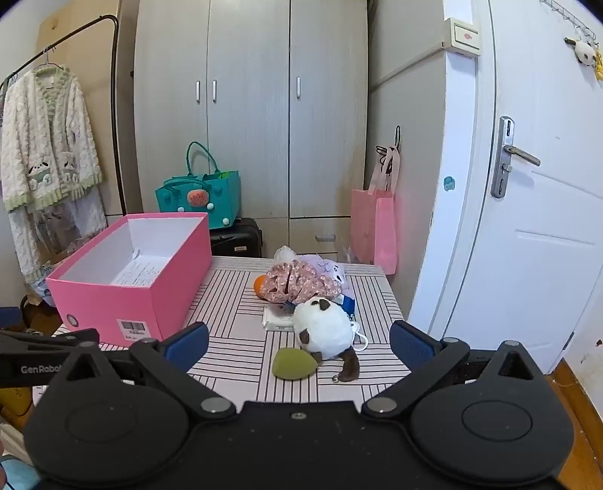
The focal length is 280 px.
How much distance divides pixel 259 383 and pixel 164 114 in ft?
3.877

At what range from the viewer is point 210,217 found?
3.485ft

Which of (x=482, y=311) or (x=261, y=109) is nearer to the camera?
(x=482, y=311)

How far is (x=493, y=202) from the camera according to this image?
61.9 cm

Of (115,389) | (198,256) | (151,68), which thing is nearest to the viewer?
(115,389)

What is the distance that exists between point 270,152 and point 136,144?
24.60 inches

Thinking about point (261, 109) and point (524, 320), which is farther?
point (261, 109)

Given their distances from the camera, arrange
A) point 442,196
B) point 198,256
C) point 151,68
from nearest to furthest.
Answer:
point 198,256 < point 442,196 < point 151,68

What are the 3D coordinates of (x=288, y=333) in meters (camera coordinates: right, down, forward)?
(-0.014, 0.108, 0.412)

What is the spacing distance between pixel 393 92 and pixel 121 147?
1286 mm

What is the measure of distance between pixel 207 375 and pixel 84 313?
20.9cm

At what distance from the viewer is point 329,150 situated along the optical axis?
3.887 ft

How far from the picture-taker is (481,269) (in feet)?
2.323

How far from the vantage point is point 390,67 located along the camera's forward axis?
0.858 m

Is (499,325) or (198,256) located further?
(499,325)

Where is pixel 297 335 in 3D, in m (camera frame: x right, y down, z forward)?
(-0.001, 0.094, 0.349)

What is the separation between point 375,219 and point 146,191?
101.8 centimetres

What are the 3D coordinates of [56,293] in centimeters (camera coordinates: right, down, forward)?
(-36.2, 4.9, 30.4)

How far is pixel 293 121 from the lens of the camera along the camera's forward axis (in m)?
1.109

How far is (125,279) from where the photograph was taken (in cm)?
50.7

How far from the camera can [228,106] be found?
3.426 ft

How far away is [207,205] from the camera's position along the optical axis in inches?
40.66

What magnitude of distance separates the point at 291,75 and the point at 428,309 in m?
1.052
